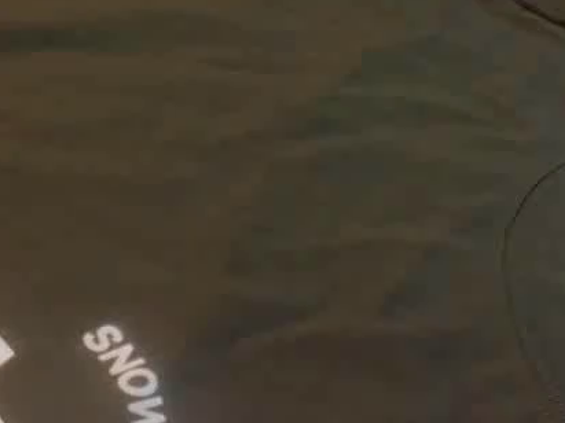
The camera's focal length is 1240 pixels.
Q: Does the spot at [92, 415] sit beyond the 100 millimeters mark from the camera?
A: yes
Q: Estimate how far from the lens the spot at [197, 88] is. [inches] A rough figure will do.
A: 15
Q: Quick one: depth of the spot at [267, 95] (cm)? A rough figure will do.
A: 39
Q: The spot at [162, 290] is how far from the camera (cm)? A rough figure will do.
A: 32
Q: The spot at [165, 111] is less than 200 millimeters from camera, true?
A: no
